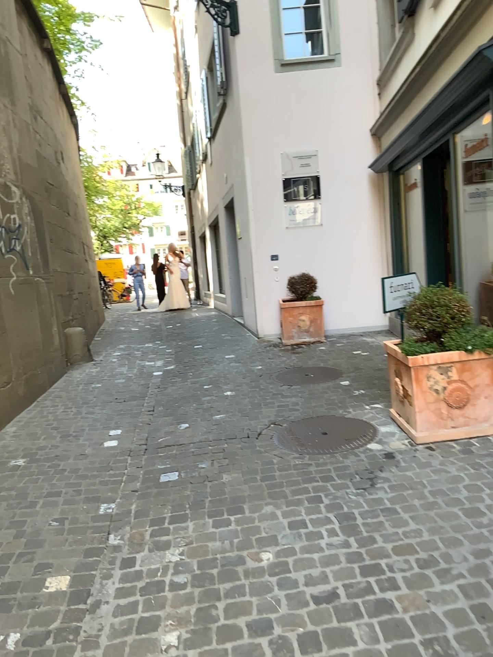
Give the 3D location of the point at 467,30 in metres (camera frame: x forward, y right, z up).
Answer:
(3.96, 1.59, 2.14)

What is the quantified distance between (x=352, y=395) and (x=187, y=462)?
1655 mm

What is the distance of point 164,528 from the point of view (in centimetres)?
272

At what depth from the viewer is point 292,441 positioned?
3.68 metres

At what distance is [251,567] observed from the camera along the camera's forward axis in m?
2.33

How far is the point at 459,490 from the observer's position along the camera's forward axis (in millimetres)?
2766

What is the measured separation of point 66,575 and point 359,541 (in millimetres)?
1298

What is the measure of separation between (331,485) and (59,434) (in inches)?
87.9

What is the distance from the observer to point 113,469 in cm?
348

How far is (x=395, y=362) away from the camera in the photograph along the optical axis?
3535 millimetres

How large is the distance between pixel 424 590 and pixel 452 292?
6.63 feet

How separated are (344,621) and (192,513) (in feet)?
3.57

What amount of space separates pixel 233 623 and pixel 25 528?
1.34 metres

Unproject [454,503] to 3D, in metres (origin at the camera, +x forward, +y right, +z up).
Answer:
(2.65, 1.00, -0.85)

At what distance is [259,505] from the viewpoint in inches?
112

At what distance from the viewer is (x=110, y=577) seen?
2.37m

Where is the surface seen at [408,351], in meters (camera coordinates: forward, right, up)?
(3.43, 1.01, -0.16)

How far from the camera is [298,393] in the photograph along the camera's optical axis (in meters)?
4.82
